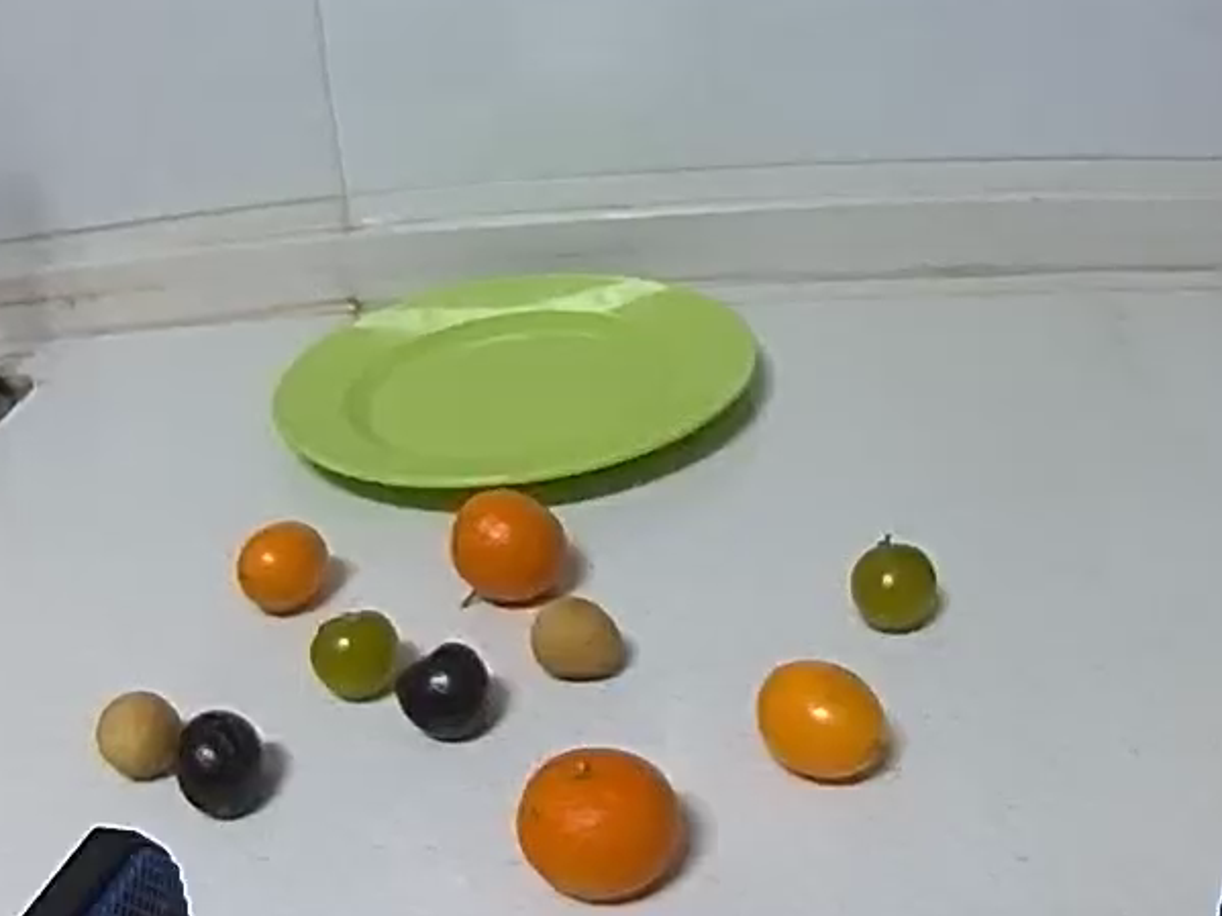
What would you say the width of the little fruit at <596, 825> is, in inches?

About 1.7 in.

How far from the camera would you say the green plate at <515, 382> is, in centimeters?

About 57.9 cm.

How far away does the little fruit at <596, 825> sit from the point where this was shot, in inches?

About 11.7 in.

